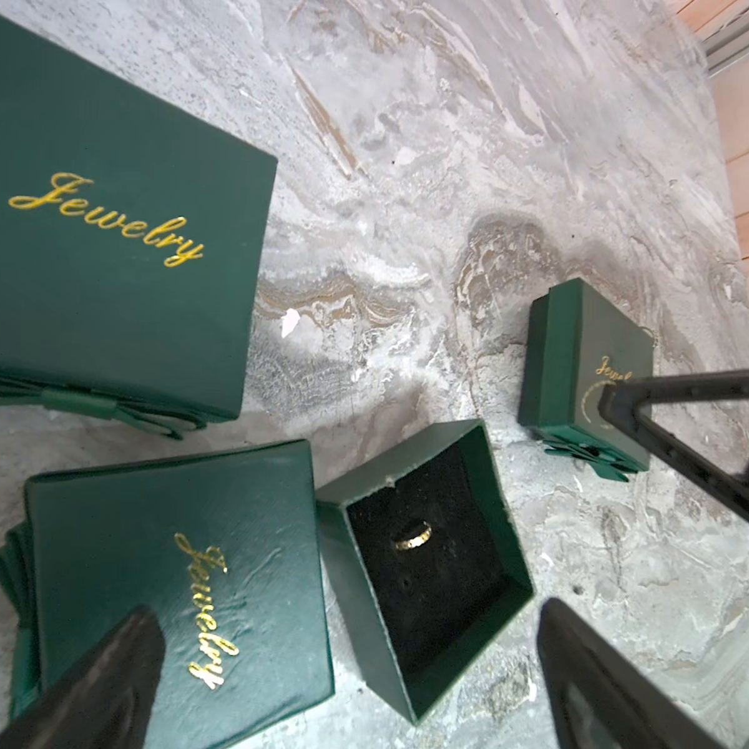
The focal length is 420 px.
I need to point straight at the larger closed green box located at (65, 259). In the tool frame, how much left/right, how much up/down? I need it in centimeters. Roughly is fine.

7 centimeters left, 7 centimeters up.

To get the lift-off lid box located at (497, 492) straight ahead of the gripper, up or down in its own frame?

Down.

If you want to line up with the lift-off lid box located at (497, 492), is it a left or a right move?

Right.

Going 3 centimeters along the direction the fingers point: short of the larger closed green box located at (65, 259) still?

Yes.

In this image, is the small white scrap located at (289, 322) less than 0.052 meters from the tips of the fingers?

No.

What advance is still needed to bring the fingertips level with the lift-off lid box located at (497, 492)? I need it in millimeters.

Roughly 85 millimeters.

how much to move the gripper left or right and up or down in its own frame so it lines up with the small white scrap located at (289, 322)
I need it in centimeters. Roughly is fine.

3 centimeters left, 3 centimeters up.

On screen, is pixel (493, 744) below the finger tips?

Yes.

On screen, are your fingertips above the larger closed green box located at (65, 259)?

No.

